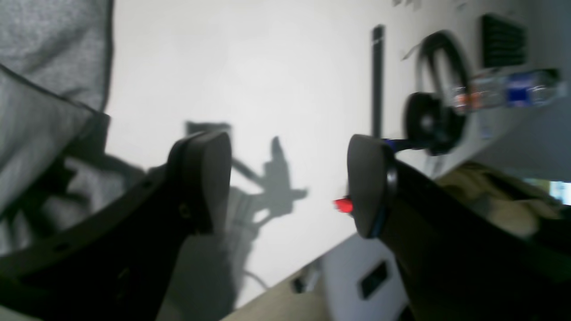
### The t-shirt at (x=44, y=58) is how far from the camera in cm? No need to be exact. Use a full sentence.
The depth of the t-shirt at (x=44, y=58) is 15 centimetres.

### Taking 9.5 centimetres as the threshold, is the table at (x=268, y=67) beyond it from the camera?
Yes

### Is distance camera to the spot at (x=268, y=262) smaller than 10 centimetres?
No

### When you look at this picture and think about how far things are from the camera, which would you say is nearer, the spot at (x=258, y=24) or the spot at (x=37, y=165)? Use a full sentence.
Of the spot at (x=37, y=165) and the spot at (x=258, y=24), the one nearer the lens is the spot at (x=37, y=165).

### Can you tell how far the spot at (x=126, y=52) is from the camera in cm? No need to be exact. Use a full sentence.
The spot at (x=126, y=52) is at a depth of 17 centimetres.

